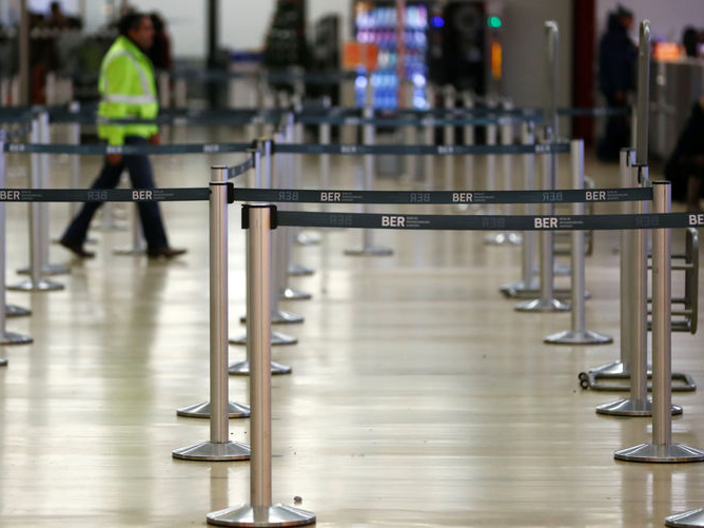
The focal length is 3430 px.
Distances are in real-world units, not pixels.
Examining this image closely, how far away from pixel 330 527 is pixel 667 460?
6.83 feet

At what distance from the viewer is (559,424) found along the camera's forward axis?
13646 millimetres

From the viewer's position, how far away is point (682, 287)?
21967mm

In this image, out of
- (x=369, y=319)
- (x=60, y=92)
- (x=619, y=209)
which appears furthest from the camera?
(x=60, y=92)

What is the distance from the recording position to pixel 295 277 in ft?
76.0

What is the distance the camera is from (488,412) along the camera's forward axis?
1410cm

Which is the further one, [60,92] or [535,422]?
[60,92]

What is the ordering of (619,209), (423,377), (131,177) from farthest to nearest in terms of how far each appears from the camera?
(619,209) > (131,177) > (423,377)

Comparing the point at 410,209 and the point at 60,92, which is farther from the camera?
the point at 60,92

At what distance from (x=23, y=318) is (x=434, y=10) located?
99.0ft

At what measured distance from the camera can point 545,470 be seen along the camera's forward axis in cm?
1203

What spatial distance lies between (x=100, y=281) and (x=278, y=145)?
437 centimetres

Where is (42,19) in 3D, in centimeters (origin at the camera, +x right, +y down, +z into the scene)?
(-473, -374, 5247)

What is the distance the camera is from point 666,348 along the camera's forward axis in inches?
472

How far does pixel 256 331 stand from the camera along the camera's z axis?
10459 mm

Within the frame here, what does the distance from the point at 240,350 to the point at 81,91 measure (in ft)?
115

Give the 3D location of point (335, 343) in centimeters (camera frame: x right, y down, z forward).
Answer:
(-8, 41, 1775)

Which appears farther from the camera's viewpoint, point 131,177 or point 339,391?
point 131,177

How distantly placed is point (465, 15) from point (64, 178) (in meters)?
11.5

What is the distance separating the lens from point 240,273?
23.5 meters

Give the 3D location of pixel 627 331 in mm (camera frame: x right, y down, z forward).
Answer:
(1210, 296, 15070)

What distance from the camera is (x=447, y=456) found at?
12440 millimetres

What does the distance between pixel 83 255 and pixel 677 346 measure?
337 inches
